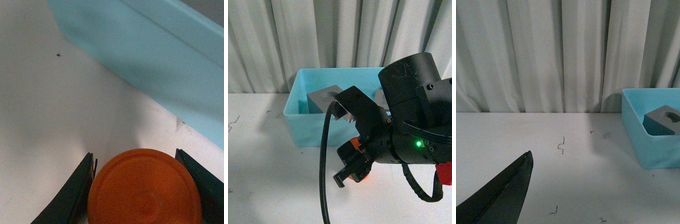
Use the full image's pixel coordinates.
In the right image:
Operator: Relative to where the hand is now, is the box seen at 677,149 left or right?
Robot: right
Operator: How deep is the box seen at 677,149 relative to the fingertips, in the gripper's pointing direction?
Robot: 22.4 centimeters
